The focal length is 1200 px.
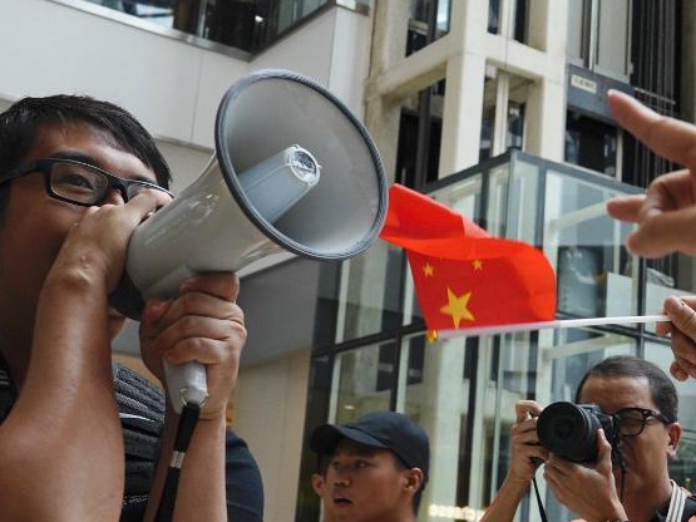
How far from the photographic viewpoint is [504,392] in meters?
6.08

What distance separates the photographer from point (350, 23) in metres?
9.06

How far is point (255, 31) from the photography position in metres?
9.97

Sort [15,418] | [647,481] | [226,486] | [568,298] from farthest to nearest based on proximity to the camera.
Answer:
1. [568,298]
2. [647,481]
3. [226,486]
4. [15,418]

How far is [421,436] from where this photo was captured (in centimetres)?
364

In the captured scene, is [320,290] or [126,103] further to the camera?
[126,103]

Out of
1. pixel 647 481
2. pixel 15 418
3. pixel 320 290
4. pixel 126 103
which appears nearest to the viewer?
pixel 15 418

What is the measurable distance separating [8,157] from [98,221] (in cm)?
25

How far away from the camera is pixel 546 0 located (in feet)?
28.0

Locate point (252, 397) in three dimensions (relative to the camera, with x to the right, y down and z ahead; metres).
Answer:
(-0.72, 1.04, 9.25)

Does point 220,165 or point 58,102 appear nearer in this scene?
point 220,165

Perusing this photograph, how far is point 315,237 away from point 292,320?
7279 millimetres

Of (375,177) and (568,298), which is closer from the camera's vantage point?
(375,177)

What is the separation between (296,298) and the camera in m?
8.73

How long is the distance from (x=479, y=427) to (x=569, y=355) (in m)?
0.59

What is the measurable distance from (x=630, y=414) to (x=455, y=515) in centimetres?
342

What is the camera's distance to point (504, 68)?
8279mm

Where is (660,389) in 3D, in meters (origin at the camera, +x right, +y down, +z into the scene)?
(0.76, 0.31, 2.86)

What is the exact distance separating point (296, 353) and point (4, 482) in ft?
24.7

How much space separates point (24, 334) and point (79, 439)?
0.33 m

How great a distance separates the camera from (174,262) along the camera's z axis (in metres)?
1.36

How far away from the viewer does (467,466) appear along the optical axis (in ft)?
19.9

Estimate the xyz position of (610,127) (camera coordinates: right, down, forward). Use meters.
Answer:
(2.16, -1.11, 9.80)
